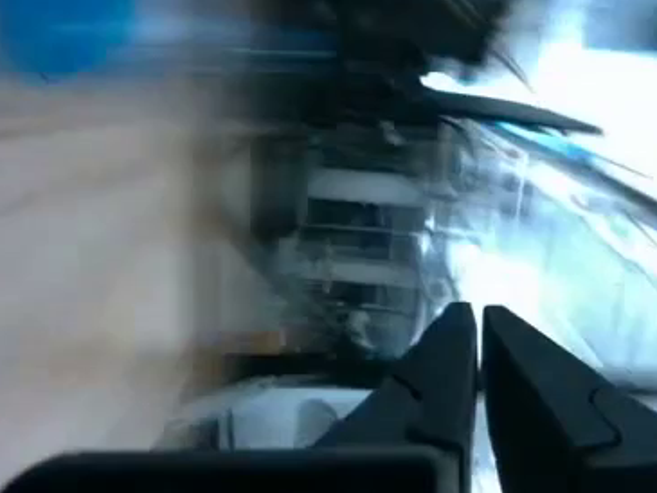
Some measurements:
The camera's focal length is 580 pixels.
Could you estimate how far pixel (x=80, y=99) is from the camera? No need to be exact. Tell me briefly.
Pixel (x=80, y=99) lies at roughly 257 millimetres from the camera.
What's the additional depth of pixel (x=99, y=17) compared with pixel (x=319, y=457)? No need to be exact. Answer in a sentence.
In this image, pixel (x=99, y=17) is behind pixel (x=319, y=457) by roughly 222 millimetres.
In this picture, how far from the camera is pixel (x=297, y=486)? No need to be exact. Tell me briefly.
The range from the camera to pixel (x=297, y=486) is 36 millimetres.
